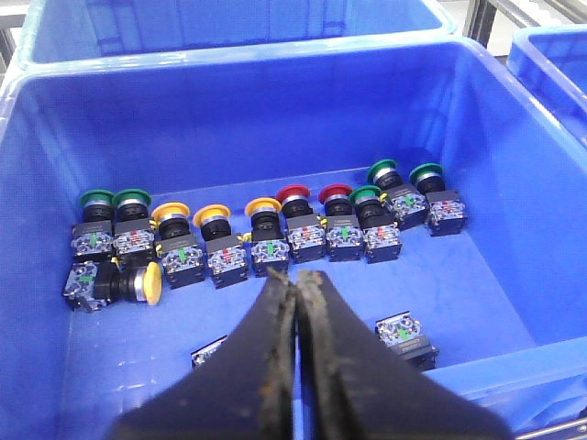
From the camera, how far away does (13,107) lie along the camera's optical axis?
34.9 centimetres

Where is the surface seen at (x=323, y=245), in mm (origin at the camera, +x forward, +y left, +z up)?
(439, -28, -45)

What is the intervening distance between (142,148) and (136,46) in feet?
0.987

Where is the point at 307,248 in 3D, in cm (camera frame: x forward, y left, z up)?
(43.7, -1.3, -4.8)

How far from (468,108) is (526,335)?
0.718ft

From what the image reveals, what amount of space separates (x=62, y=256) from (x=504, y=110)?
410 millimetres

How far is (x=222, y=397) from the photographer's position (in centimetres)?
6.3

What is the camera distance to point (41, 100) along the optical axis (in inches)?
15.22

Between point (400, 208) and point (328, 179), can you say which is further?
point (328, 179)

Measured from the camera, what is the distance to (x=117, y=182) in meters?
0.472

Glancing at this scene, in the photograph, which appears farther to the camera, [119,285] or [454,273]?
[454,273]

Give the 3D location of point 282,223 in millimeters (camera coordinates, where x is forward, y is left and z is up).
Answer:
(469, 13, -25)

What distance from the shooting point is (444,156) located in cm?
50.4

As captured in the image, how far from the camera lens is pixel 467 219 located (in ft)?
1.560

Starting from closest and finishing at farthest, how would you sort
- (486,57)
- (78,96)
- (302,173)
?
(78,96) → (486,57) → (302,173)

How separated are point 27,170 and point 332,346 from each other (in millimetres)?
355

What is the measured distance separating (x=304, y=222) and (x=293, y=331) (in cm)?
34.7

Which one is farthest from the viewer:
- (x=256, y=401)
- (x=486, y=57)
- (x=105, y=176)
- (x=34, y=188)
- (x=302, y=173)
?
(x=302, y=173)

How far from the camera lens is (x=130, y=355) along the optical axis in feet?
1.248

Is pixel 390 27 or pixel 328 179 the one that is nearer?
pixel 328 179

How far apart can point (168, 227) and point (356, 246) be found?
18.3 cm

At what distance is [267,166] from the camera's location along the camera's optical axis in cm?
50.6

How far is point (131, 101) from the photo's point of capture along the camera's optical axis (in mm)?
408
